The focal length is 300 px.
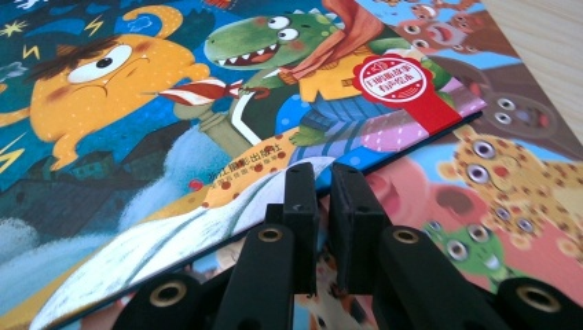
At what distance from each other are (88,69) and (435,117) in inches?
6.93

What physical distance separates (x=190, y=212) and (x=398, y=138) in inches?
3.06

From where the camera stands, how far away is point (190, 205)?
0.321ft

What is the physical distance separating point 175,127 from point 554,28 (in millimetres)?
263

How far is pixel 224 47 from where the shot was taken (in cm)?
16.5

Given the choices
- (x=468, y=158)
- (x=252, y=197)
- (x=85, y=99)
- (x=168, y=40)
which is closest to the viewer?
(x=252, y=197)

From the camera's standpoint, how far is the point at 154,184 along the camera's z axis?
0.338ft

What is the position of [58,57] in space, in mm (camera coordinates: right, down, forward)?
(-133, -62, 169)

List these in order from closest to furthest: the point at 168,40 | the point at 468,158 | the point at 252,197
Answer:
the point at 252,197 → the point at 468,158 → the point at 168,40

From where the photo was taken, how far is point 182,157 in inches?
4.42

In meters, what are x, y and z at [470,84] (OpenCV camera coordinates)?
(0.088, -0.039, 0.145)

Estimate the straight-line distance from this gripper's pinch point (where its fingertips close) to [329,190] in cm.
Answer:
1.4

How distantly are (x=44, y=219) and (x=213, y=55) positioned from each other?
0.353 feet

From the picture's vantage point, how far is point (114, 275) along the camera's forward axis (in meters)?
0.087

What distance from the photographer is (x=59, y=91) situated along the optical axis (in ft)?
0.493

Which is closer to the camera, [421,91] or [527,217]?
[527,217]

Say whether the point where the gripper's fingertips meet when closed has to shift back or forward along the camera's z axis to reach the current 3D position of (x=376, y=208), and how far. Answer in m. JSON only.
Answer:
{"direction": "back", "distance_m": 0.041}

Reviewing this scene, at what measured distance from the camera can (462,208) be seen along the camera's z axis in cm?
11.0

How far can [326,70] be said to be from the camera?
145mm

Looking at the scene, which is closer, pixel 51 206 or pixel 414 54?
pixel 51 206

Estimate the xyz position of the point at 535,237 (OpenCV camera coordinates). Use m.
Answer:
(0.085, 0.025, 0.103)

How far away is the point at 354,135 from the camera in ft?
0.372

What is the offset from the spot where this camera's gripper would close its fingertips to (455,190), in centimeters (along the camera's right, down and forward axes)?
(5.5, 0.3, 0.2)

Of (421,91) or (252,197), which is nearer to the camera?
(252,197)

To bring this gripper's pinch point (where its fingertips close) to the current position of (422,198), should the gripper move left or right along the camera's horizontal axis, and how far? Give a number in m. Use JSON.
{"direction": "right", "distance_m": 0.041}

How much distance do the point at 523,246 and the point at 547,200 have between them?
0.024m

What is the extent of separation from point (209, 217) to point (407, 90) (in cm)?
9.8
